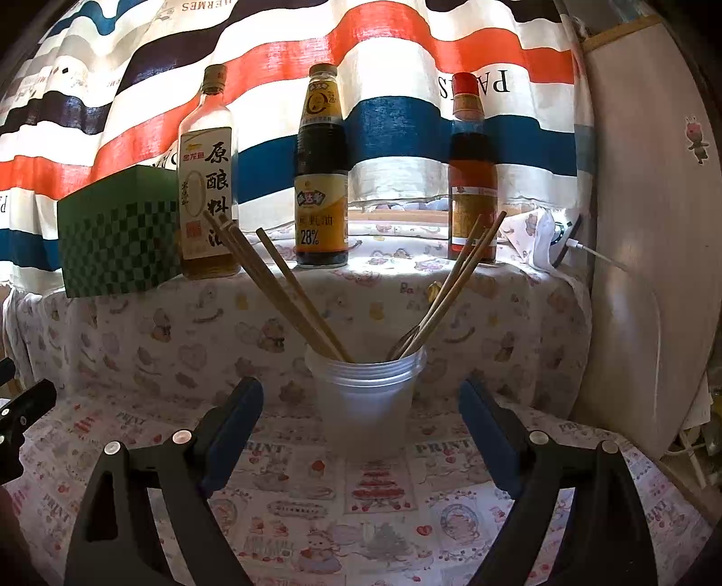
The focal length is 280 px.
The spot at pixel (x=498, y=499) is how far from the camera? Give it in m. Around 0.156 metres.
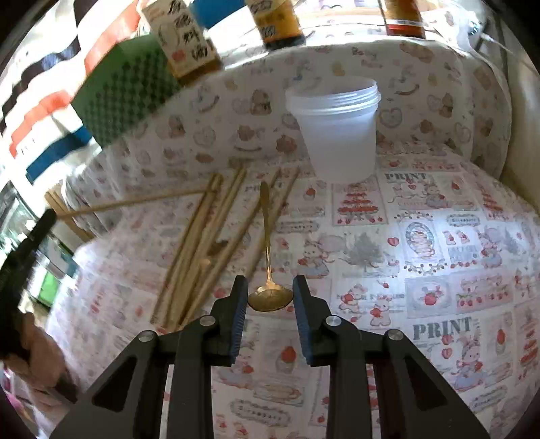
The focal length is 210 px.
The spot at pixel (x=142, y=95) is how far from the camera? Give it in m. Around 0.201 metres.
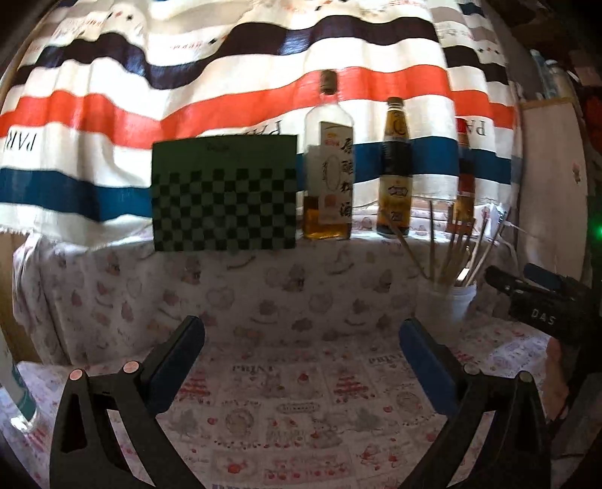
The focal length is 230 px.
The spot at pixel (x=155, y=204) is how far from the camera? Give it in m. Around 0.226 metres.
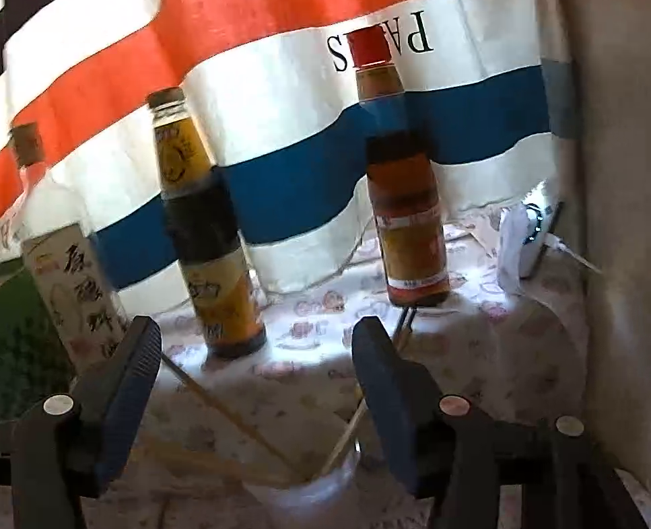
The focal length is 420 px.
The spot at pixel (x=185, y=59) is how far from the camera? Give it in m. Around 0.266 metres.
